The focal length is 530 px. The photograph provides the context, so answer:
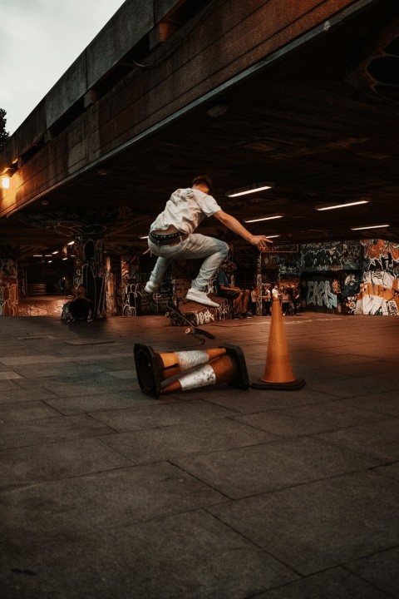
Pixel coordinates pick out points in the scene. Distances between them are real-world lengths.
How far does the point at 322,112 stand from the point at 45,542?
7.90 m

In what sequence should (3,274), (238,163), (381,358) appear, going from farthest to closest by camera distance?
(3,274) > (238,163) > (381,358)

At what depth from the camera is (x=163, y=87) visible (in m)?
9.27

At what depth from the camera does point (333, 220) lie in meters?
22.0

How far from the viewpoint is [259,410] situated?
5086 mm

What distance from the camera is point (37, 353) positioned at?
9953 mm

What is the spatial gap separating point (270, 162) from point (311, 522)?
10.2 meters

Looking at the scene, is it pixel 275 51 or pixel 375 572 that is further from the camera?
pixel 275 51

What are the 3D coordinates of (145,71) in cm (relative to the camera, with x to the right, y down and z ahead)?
(-102, -424, 988)

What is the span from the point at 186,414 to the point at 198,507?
6.96ft

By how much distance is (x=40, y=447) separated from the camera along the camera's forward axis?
3.97m

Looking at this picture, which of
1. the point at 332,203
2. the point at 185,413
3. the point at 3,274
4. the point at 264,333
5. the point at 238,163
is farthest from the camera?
the point at 3,274

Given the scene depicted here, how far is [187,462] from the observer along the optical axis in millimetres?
3611

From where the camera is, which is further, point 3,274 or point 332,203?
point 3,274

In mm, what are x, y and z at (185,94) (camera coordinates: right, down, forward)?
(-221, -3307, 8555)

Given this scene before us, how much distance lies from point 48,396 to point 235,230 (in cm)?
280

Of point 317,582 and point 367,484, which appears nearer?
point 317,582

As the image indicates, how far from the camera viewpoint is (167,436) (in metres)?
4.24

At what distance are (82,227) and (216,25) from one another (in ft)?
39.0

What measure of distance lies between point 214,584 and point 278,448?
183cm

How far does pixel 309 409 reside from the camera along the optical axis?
16.8 ft

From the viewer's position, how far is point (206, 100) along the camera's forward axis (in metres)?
7.98

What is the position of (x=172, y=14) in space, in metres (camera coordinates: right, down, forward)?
(-0.45, -4.77, 8.88)
